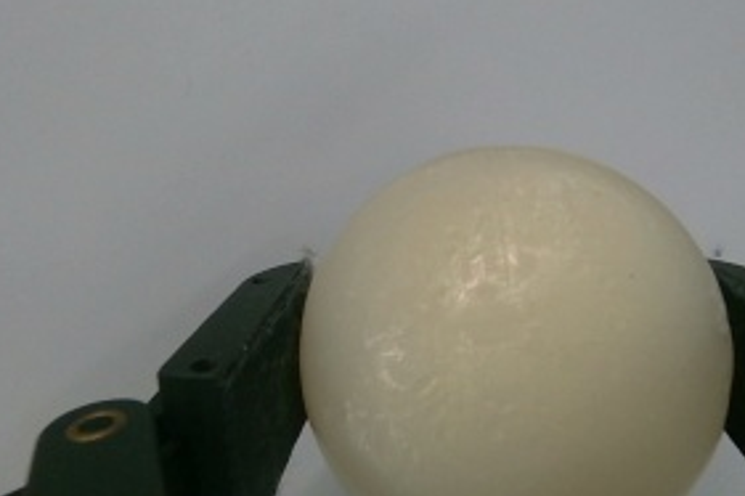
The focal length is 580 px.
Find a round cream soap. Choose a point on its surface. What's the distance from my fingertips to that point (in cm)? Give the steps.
Where the fingertips would meet: at (494, 303), depth: about 11.4 cm
Round cream soap: at (518, 338), depth: about 7.3 cm
Ahead = object depth - fingertip depth = 7.3 - 11.4 = -4.1 cm
Right of the fingertips: about 0.0 cm
Down from the fingertips: about 0.2 cm
Total distance = sqrt(ahead^2 + right^2 + down^2) = sqrt((-4.1)^2 + 0.0^2 + 0.2^2) = 4.1 cm
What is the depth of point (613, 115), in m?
0.20
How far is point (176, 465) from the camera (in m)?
0.07
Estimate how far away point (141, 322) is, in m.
0.17
